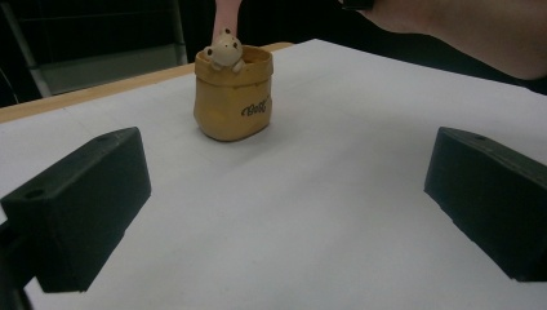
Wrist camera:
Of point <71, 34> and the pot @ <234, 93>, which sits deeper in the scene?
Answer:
point <71, 34>
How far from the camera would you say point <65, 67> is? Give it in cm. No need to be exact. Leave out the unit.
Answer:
143
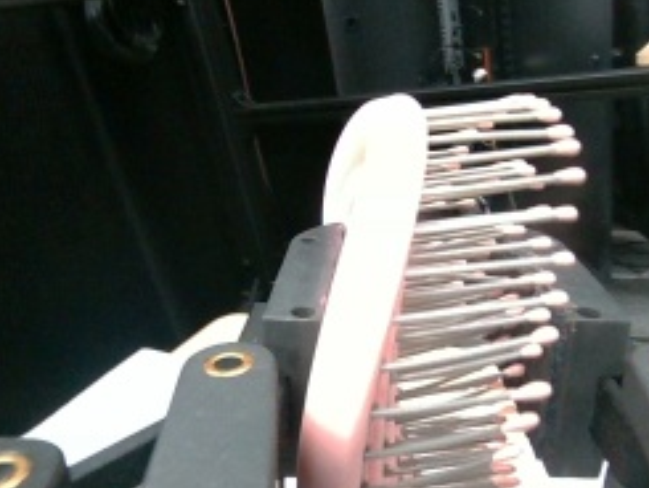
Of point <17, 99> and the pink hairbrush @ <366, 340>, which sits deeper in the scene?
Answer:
point <17, 99>
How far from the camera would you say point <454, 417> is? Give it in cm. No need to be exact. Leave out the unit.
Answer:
8
